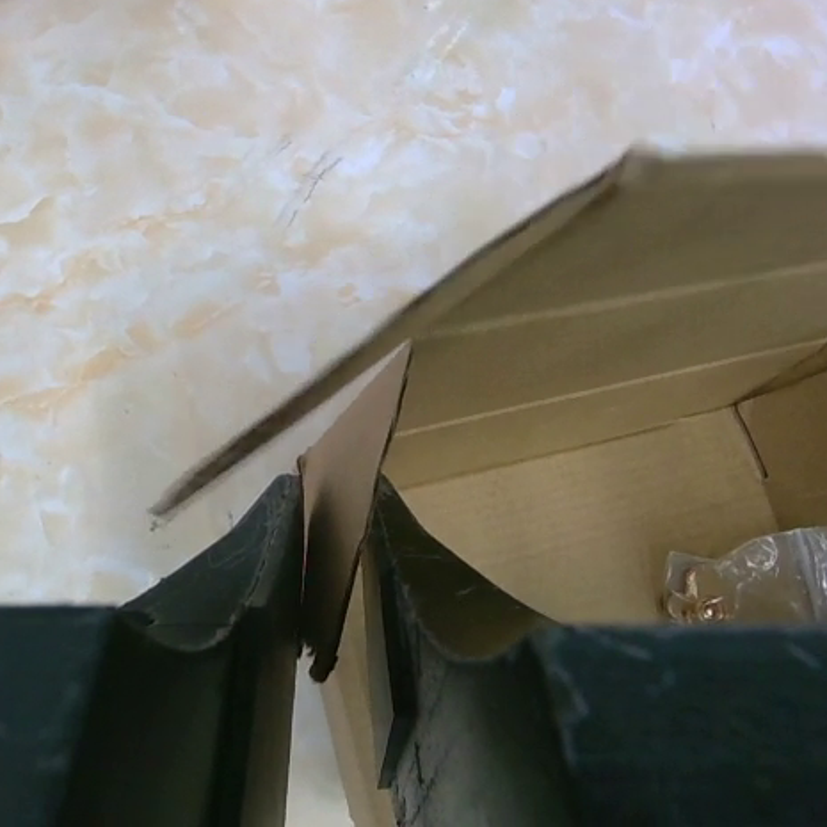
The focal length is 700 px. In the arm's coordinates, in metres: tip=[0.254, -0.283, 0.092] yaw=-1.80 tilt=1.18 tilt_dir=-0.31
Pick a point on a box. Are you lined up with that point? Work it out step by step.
Box: pixel (639, 381)
Spot straight below the gripper: (285, 532)
Offset right in the picture ~ 0.094 m
Offset up in the picture ~ 0.040 m
Picture right, in the arm's axes = (cos(yaw), sin(yaw)) = (cos(-1.80), sin(-1.80)) = (-0.227, -0.974)
Picture up, in the arm's axes = (-sin(yaw), cos(yaw)) = (0.974, -0.227)
Move = offset right * picture right + offset up * picture up = 0.094 * (-0.227, -0.974) + 0.040 * (0.974, -0.227) = (0.018, -0.101) m
New position = tip + move = (0.254, -0.283) + (0.018, -0.101) = (0.272, -0.384) m
Length of the move = sqrt(0.018**2 + (-0.101)**2) = 0.103 m
Lined up (within 0.02 m)? 0.103 >= 0.02, so no
